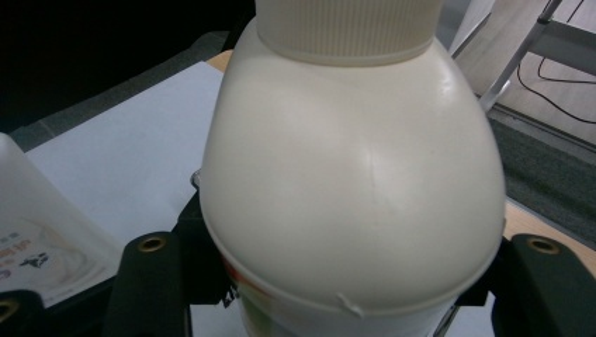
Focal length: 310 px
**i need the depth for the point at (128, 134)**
Approximately 44.8 centimetres

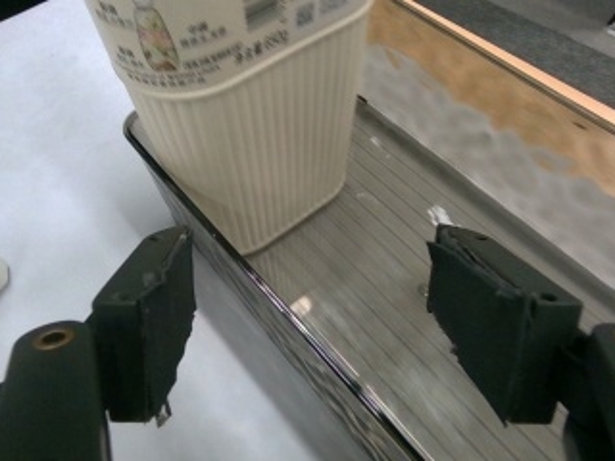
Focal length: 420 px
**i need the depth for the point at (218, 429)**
Approximately 18.7 centimetres

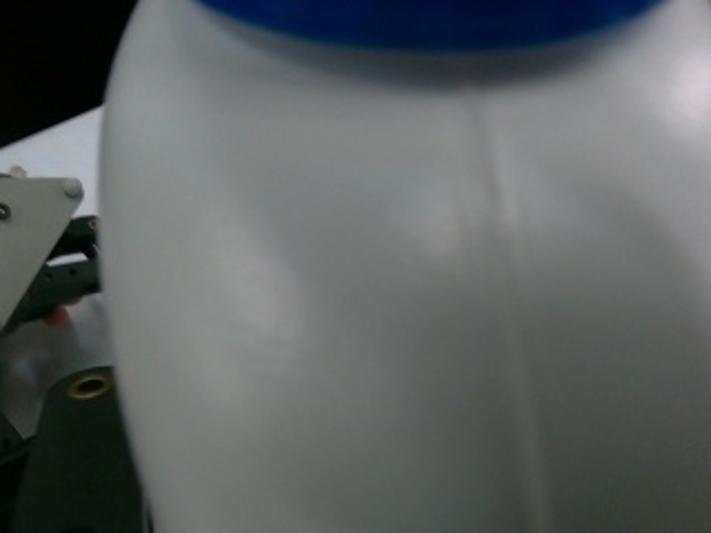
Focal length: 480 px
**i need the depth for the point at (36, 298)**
Approximately 18.8 centimetres

